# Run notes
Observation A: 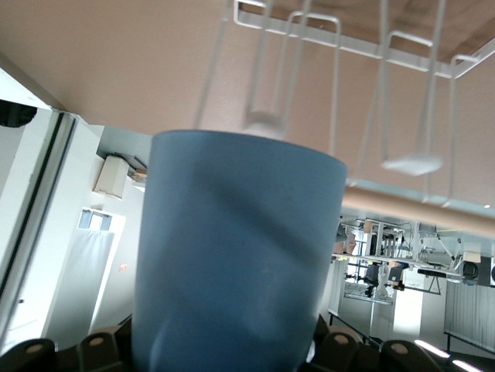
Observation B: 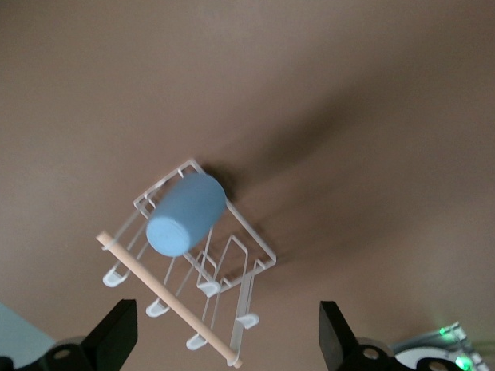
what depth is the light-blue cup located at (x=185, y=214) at 35.1 centimetres
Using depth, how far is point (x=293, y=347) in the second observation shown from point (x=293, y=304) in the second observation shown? 12.4 centimetres
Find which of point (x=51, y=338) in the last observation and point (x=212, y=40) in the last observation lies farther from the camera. Point (x=51, y=338) in the last observation
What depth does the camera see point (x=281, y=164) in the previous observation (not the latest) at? 10.4 centimetres
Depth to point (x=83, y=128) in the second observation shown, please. 46.4 centimetres
